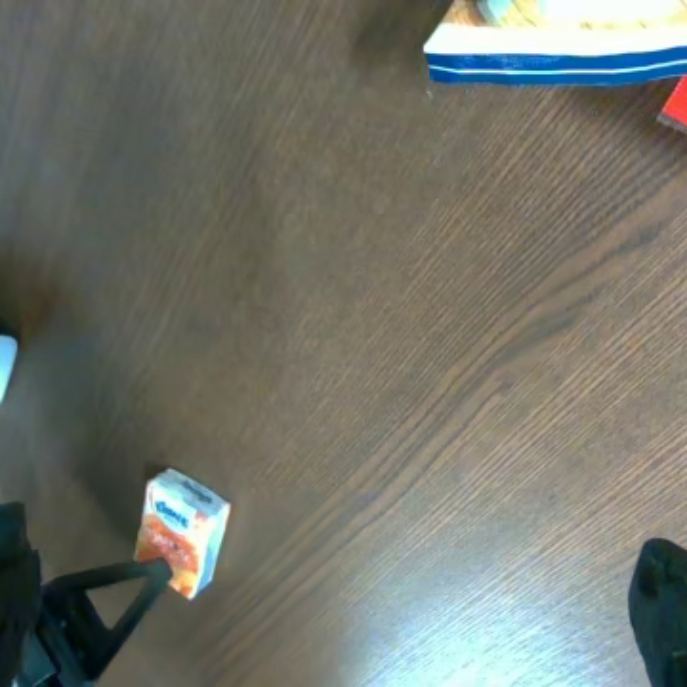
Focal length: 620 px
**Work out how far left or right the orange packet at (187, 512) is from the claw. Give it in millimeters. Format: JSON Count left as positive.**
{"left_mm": 97}

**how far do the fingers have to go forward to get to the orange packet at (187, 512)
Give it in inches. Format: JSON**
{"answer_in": 10.0}

